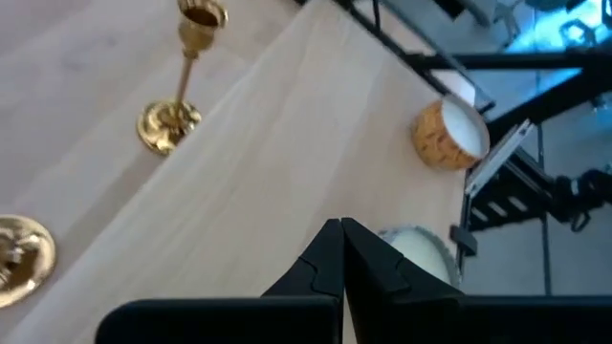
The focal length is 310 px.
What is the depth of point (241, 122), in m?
0.195
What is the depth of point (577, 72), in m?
0.438
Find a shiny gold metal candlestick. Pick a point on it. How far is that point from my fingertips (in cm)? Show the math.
Where the fingertips would meet: at (337, 229), depth ≈ 11.0 cm
Shiny gold metal candlestick: at (26, 240), depth ≈ 23.3 cm
Forward = object depth - fingertip depth = 23.3 - 11.0 = 12.3 cm
Right of the fingertips ≈ -22.5 cm
Down from the fingertips ≈ 3.1 cm
Straight-line distance = √(forward² + right² + down²) = √(12.3² + (-22.5)² + 3.1²) = 25.8 cm
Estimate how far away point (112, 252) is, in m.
0.138
